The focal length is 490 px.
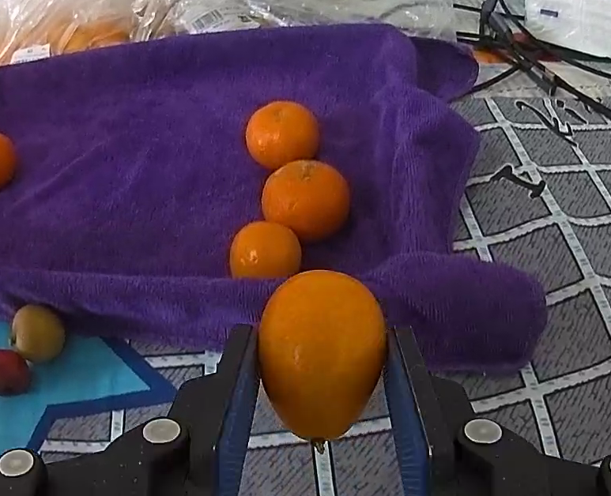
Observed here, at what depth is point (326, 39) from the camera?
29.9 cm

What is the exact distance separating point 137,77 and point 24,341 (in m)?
0.214

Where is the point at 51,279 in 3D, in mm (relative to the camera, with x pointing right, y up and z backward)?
(-111, -15, -192)

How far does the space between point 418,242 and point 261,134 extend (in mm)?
107

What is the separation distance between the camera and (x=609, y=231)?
0.696 feet

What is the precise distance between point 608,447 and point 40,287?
244 millimetres

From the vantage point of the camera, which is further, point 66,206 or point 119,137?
point 119,137

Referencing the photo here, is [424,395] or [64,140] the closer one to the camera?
[424,395]

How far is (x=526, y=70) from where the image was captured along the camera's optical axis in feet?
1.016

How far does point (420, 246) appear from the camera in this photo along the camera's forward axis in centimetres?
18.7

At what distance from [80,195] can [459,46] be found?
25.8cm

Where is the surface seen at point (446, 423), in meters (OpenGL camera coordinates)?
(0.025, -0.031, -0.080)

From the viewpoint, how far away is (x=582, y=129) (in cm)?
26.5

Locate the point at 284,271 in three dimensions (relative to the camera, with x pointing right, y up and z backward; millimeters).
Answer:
(-9, -9, -196)

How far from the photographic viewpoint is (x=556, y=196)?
228mm

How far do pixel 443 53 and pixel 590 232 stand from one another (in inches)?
6.18

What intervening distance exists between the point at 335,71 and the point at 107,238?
17.7 cm

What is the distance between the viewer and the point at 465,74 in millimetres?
296

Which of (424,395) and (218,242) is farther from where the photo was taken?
(218,242)

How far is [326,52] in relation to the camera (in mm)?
302

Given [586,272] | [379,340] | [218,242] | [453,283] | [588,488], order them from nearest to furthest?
[588,488] < [379,340] < [453,283] < [586,272] < [218,242]

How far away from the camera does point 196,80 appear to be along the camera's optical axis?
32.4 centimetres

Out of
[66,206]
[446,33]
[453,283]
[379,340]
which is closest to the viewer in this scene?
[379,340]
